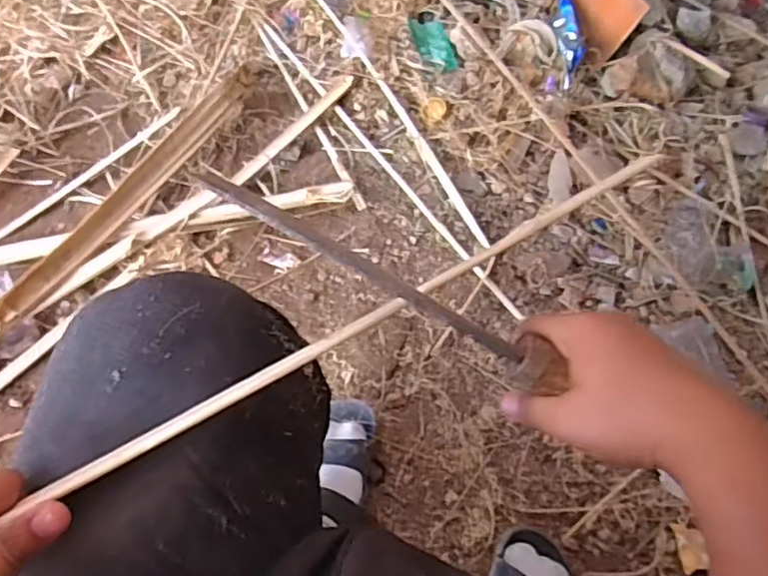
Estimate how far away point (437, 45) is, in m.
1.01
